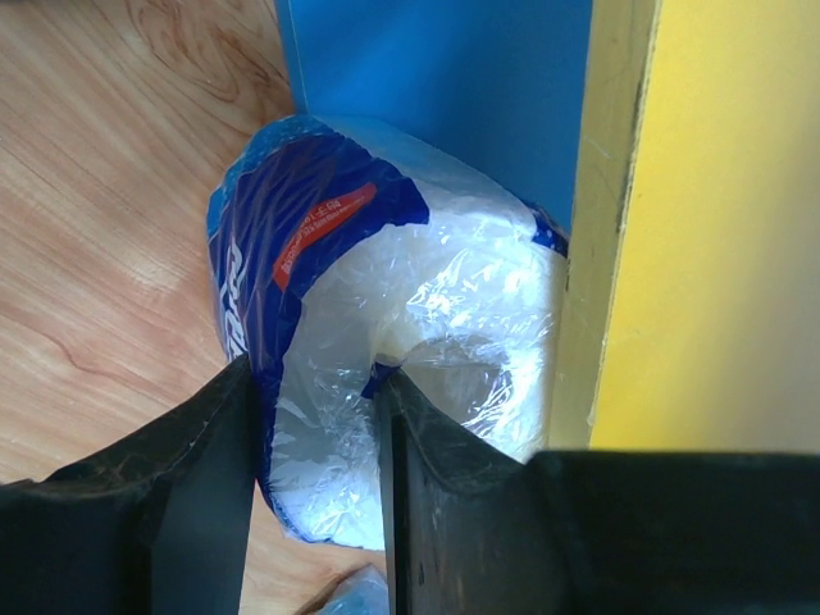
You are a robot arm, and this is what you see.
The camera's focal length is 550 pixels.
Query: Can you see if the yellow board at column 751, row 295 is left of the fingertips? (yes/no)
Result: no
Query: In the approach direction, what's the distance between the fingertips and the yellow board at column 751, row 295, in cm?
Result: 1.6 centimeters
